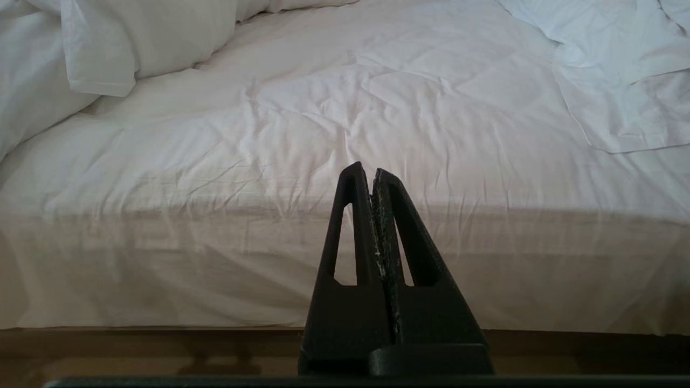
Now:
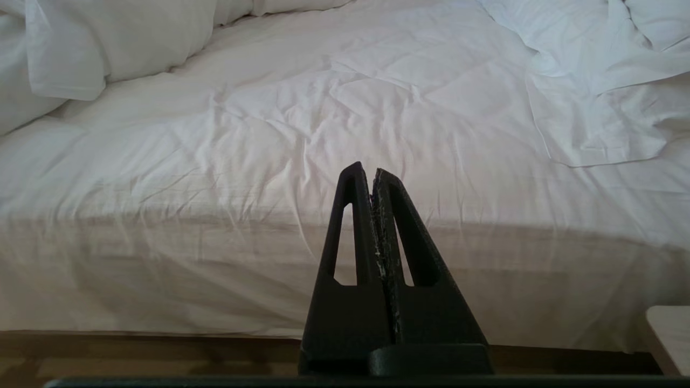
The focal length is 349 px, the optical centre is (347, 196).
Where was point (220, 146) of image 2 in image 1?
[262, 139]
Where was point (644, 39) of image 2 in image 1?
[678, 27]
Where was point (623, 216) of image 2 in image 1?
[665, 199]
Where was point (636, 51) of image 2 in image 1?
[670, 39]
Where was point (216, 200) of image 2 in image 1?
[264, 191]
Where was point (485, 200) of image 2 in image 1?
[530, 186]
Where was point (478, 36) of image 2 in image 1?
[499, 30]
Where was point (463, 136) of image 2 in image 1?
[502, 125]
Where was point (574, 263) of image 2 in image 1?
[616, 246]
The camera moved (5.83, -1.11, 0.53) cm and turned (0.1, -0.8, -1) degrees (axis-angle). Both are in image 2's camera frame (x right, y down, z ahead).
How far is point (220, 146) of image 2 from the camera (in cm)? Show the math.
Match in image 1: (262, 139)
Lens distortion: small
Corrected for the turn = (262, 139) rotated by (-0.1, 0.8, 1) degrees = (268, 138)
Disparity in x = 268 - 220 = 48 px
Pixels from centre = 268 - 347 = -79 px
Depth = (focal length * move right - pixels from centre * move ahead) / disparity = (349 * 5.83 - (-79) * 0.53) / 48 = (2034.67 - (-41.87)) / 48 = 2076.54 / 48 = 43.3 cm
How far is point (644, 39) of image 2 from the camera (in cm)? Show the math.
Match in image 1: (678, 27)
Lens distortion: small
Corrected for the turn = (678, 27) rotated by (-0.1, 0.8, 1) degrees = (690, 31)
Disparity in x = 690 - 644 = 46 px
Pixels from centre = 690 - 347 = 343 px
Depth = (focal length * move right - pixels from centre * move ahead) / disparity = (349 * 5.83 - 343 * 0.53) / 46 = (2034.67 - 181.79) / 46 = 1852.88 / 46 = 40.3 cm
